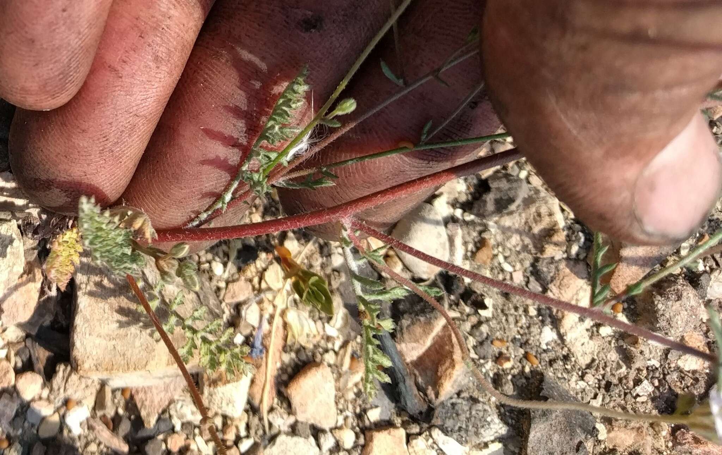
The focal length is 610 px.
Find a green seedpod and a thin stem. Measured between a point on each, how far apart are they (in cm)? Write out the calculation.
Green seedpod: pixel (312, 290), depth ~ 9.7 cm
Thin stem: pixel (338, 209), depth ~ 8.3 cm
Difference across the image ~ 1.3 cm
Depth difference = 9.7 - 8.3 = 1.4 cm
Distance = sqrt(difference across the image**2 + depth difference**2) = sqrt(1.3**2 + 1.4**2) = 1.9 cm
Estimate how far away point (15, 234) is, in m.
0.099
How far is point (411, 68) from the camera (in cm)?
8.7
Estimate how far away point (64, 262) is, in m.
0.094
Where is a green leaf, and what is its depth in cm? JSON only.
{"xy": [276, 133], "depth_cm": 8.2}
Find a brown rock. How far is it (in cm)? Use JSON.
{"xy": [123, 326], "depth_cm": 10.1}
